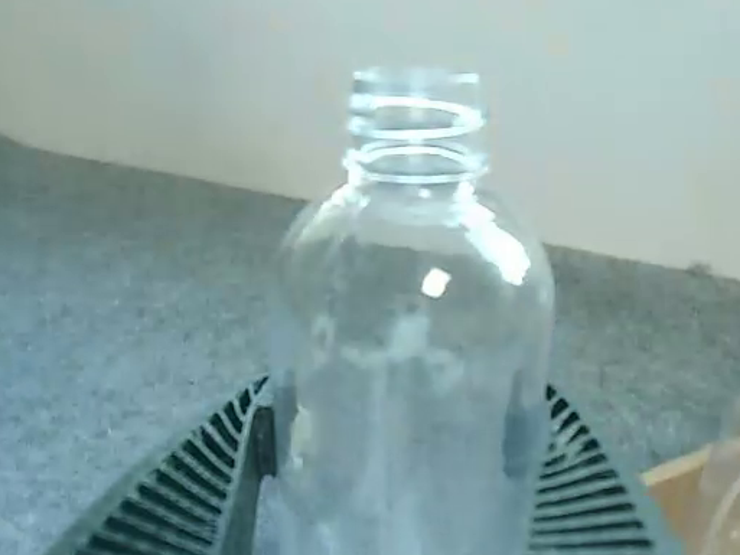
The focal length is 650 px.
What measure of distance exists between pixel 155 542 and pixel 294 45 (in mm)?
447

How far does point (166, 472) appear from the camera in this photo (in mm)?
119

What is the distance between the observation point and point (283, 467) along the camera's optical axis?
0.472 ft

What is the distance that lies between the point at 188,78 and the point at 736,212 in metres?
0.429

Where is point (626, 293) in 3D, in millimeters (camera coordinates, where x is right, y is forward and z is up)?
(161, 414, -10)

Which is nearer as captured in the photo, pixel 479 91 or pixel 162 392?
pixel 162 392

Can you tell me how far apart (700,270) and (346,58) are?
0.287 metres

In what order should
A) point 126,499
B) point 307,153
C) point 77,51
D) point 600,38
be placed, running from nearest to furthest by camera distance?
1. point 126,499
2. point 600,38
3. point 307,153
4. point 77,51

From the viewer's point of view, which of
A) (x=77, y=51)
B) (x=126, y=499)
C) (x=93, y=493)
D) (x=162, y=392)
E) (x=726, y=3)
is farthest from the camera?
(x=77, y=51)

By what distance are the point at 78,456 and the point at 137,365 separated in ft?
0.220

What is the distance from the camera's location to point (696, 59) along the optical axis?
0.386 meters

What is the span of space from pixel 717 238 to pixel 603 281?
0.077 meters

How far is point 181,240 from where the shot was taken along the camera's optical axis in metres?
0.484

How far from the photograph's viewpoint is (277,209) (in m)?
0.532

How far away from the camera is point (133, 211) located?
0.529m

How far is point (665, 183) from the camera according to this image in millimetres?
424

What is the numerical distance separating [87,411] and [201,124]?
1.036 ft

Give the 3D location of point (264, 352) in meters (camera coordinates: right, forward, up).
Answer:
(-0.059, 0.366, -0.042)

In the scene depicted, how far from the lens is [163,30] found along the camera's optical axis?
54.0 centimetres

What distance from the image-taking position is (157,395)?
1.097ft

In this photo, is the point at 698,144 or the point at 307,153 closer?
the point at 698,144

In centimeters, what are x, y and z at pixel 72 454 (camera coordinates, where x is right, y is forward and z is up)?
(-13.6, 29.8, -8.1)

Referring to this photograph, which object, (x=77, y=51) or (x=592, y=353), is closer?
(x=592, y=353)
